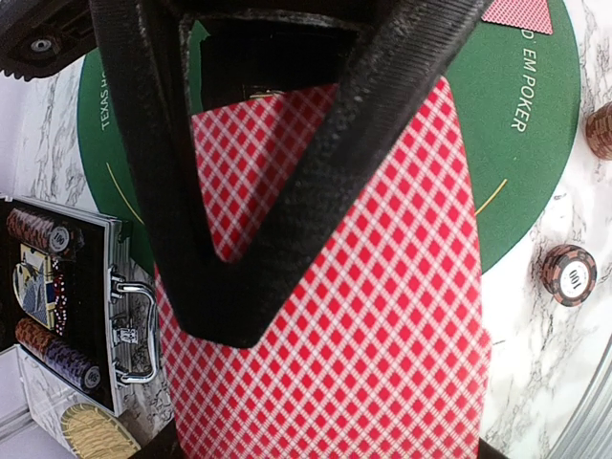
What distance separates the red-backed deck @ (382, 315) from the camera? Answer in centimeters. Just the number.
5.1
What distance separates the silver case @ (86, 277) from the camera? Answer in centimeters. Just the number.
27.5
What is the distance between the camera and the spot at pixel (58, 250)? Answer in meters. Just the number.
0.257
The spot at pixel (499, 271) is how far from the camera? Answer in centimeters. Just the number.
20.4
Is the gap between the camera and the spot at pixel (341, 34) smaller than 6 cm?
No.
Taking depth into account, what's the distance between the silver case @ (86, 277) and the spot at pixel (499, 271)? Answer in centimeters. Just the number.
37.4
